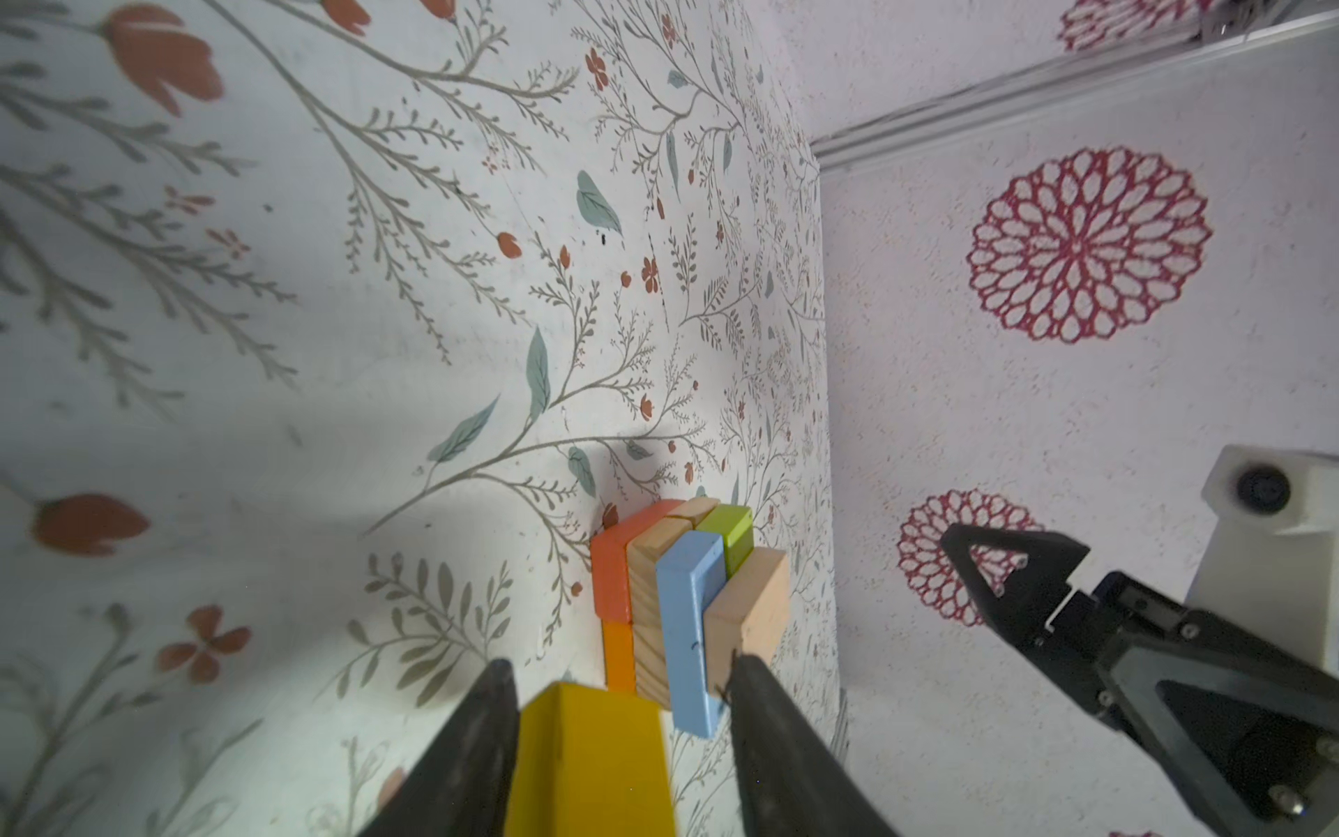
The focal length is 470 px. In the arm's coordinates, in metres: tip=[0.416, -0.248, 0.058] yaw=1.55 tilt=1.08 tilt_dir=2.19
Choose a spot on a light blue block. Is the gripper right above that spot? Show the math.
Light blue block: pixel (690, 570)
Where the gripper would land: (443, 630)
Gap right in the image ≈ 0.063 m
Gap up in the image ≈ 0.007 m
Image right, in the arm's axes = (cos(yaw), sin(yaw)) = (cos(1.55), sin(1.55)) = (0.021, 1.000)
Image up, in the arm's axes = (-sin(yaw), cos(yaw)) = (-1.000, 0.021)
Move = gap right * image right + gap up * image up = 0.063 * (0.021, 1.000) + 0.007 * (-1.000, 0.021) = (-0.006, 0.063) m
Goal = tip + move = (0.416, -0.248) + (-0.006, 0.063) = (0.410, -0.185) m
Length of the move = sqrt((-0.006)^2 + 0.063^2) = 0.063 m
Lined up (within 0.02 m)? 0.063 >= 0.02, so no
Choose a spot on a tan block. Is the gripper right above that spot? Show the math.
Tan block: pixel (746, 617)
Where the gripper would land: (443, 630)
Gap right in the image ≈ 0.072 m
Gap up in the image ≈ -0.007 m (measured in the arm's xy plane; from this camera angle, the point appears above the landing spot)
Image right, in the arm's axes = (cos(yaw), sin(yaw)) = (cos(1.55), sin(1.55)) = (0.021, 1.000)
Image up, in the arm's axes = (-sin(yaw), cos(yaw)) = (-1.000, 0.021)
Move = gap right * image right + gap up * image up = 0.072 * (0.021, 1.000) + (-0.007) * (-1.000, 0.021) = (0.009, 0.072) m
Goal = tip + move = (0.416, -0.248) + (0.009, 0.072) = (0.425, -0.176) m
Length of the move = sqrt(0.009^2 + 0.072^2) = 0.073 m
Lined up (within 0.02 m)? 0.073 >= 0.02, so no
